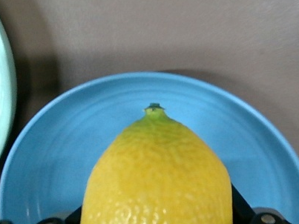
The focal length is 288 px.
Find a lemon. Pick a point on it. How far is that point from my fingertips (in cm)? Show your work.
Where the fingertips would meet: pixel (170, 187), depth ≈ 16.4 cm
Lemon: pixel (157, 193), depth ≈ 9.2 cm
Ahead = object depth − fingertip depth = 9.2 − 16.4 = -7.2 cm
Right of the fingertips ≈ 0.1 cm
Down from the fingertips ≈ -2.4 cm
Straight-line distance = √(ahead² + right² + down²) = √((-7.2)² + 0.1² + (-2.4)²) = 7.6 cm
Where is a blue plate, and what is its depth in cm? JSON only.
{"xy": [262, 148], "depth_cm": 17.2}
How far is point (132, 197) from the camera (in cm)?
9.2
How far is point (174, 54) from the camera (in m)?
0.183
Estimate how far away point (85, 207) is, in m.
0.101
